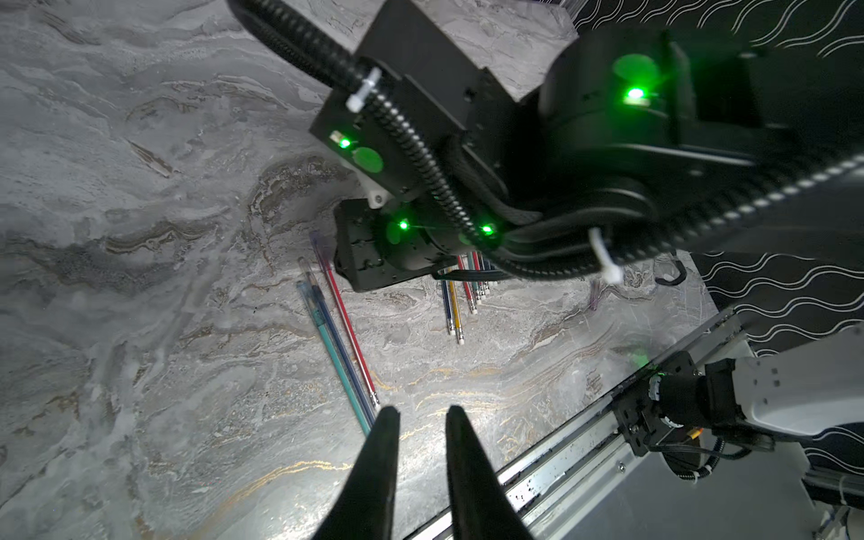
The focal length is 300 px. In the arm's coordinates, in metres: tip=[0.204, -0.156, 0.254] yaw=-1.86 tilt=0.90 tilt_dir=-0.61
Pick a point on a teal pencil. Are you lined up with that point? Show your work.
Teal pencil: at (304, 287)
Where the gripper would land, going straight down: (336, 395)
Gap right in the image ~ -0.044 m
Gap up in the image ~ 0.101 m
Image right, in the arm's axes = (cos(yaw), sin(yaw)) = (cos(-1.86), sin(-1.86)) = (-0.285, -0.958)
Image up, in the arm's axes = (-sin(yaw), cos(yaw)) = (0.958, -0.285)
Move = gap right * image right + gap up * image up = -0.044 * (-0.285, -0.958) + 0.101 * (0.958, -0.285) = (0.109, 0.013) m
Goal = tip + move = (0.204, -0.156) + (0.109, 0.013) = (0.313, -0.143) m
Distance to move = sqrt(0.109**2 + 0.013**2) = 0.110 m
Lined up (within 0.02 m)? 0.110 >= 0.02, so no
